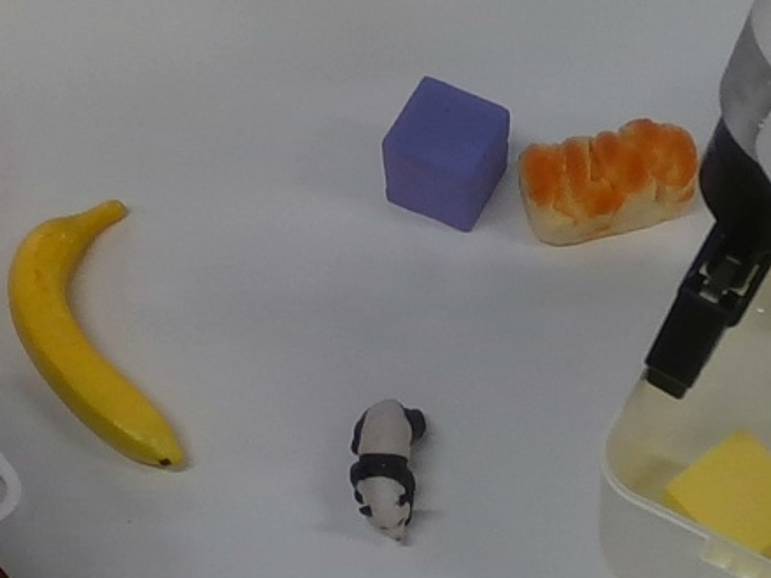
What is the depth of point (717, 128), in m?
0.713
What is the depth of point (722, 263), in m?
0.739
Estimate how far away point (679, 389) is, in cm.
81.6
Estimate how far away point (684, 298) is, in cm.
72.9
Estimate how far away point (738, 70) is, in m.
0.663
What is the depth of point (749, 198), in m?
0.704
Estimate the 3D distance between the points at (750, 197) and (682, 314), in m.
0.065
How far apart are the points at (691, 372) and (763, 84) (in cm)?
15.7
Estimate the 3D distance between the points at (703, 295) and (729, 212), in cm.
3.9
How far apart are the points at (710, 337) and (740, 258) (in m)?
0.039
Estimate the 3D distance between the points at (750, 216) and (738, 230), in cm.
1.2
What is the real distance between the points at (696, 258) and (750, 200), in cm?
6.4
